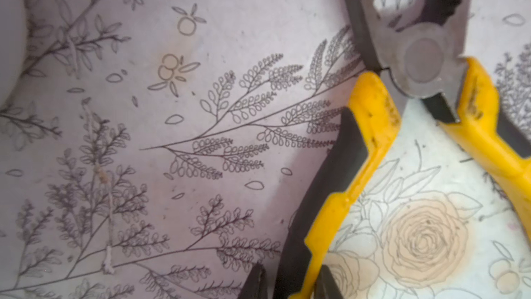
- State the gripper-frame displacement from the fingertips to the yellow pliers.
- right by 35 mm, up by 74 mm, forward by 10 mm
